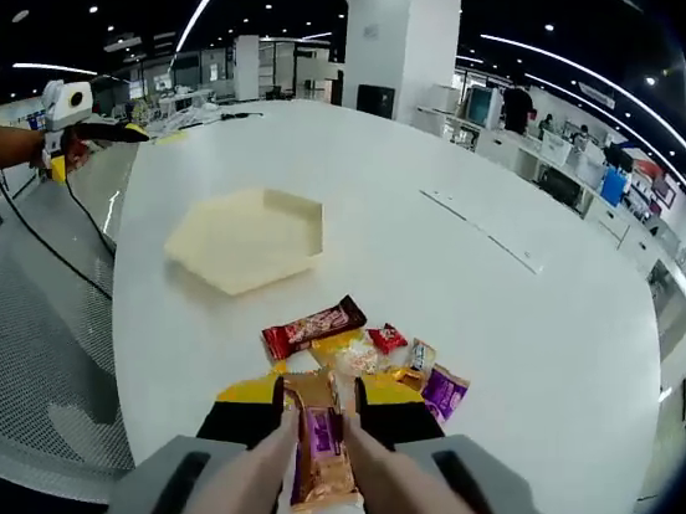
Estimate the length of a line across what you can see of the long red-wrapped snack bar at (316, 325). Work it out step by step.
Real size ≈ 9.7 cm
Endpoints: (267, 347), (359, 308)
Size in pixels = √((359 − 267)² + (347 − 308)²) = 100 px
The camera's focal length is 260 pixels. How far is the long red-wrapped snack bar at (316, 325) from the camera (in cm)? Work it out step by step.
Distance from the camera = focal length × real size / size in pixels = 260 × 9.7 / 100 = 25.2 cm
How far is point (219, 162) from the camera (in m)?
0.595
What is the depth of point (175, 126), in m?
0.963
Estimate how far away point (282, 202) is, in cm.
39.7
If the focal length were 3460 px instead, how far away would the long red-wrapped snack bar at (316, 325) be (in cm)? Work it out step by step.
Distance from the camera = focal length × real size / size in pixels = 3460 × 9.7 / 100 = 335.6 cm
